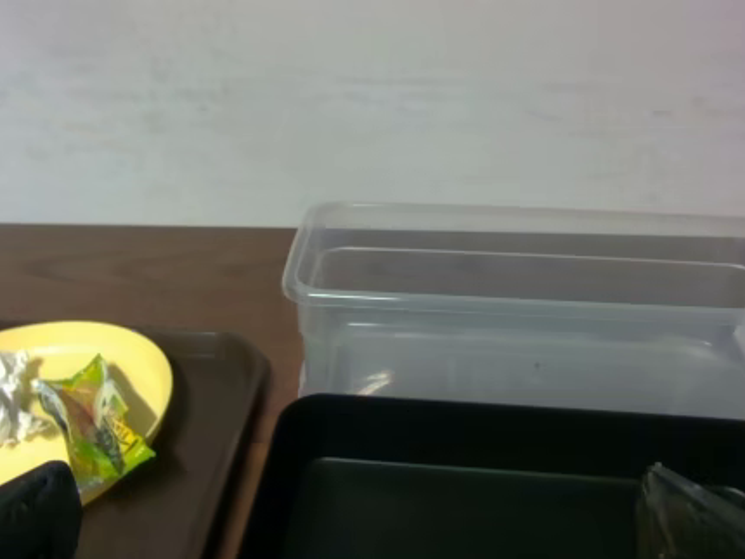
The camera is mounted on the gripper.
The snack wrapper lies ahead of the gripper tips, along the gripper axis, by 0.217 meters.
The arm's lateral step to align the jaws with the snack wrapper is 0.165 meters left.
